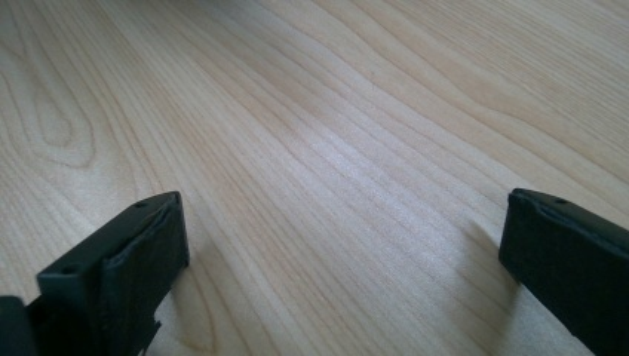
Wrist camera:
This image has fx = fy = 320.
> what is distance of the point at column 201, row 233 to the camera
The z-distance from the camera to the point at column 201, row 233 is 10.1cm.
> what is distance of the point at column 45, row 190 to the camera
The z-distance from the camera to the point at column 45, row 190 is 10.7cm.
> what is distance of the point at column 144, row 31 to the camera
The z-distance from the camera to the point at column 144, row 31 is 14.2cm.
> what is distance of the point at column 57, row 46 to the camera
The z-distance from the camera to the point at column 57, row 46 is 13.8cm.
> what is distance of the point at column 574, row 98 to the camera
The z-distance from the camera to the point at column 574, row 98 is 12.7cm.
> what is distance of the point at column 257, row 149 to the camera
The z-distance from the camera to the point at column 257, row 149 is 11.5cm.
